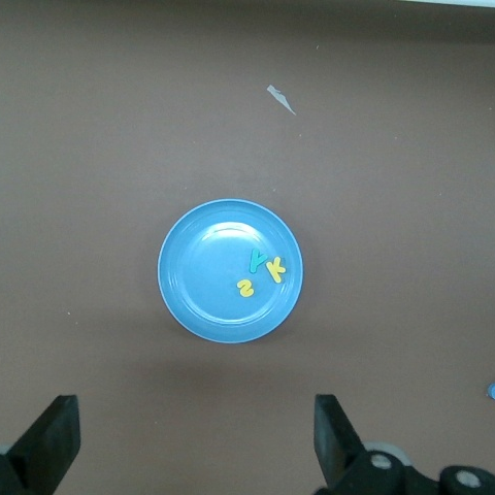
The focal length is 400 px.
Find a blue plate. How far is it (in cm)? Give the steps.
Position in the image: (200, 299)
Edge pixels: (158, 271), (302, 271)
Size in pixels = 302 - 158 = 144 px
Actual size: about 19.7 cm
Depth = focal length * actual size / size in pixels = 400 * 19.7 / 144 = 54.7 cm
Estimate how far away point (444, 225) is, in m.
0.565
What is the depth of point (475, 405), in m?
0.570
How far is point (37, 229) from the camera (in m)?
0.572
